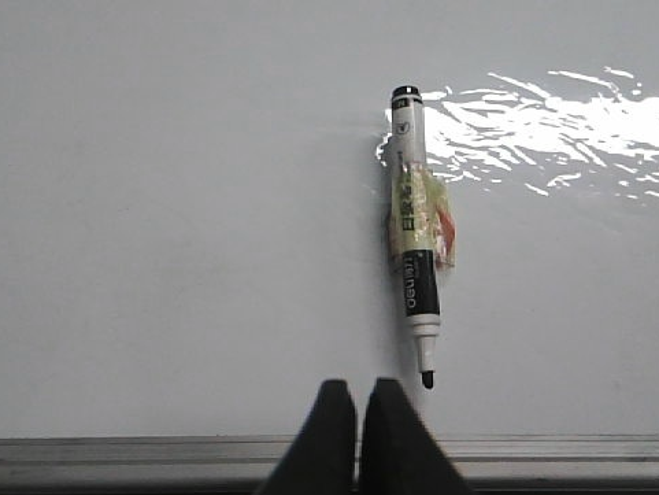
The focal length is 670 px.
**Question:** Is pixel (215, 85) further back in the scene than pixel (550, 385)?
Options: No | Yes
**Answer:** Yes

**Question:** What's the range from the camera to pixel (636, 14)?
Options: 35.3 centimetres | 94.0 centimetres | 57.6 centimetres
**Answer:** 35.3 centimetres

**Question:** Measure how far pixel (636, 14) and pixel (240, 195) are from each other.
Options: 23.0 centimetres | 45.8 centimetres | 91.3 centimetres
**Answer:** 23.0 centimetres

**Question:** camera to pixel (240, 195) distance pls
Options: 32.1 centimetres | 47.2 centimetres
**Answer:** 32.1 centimetres

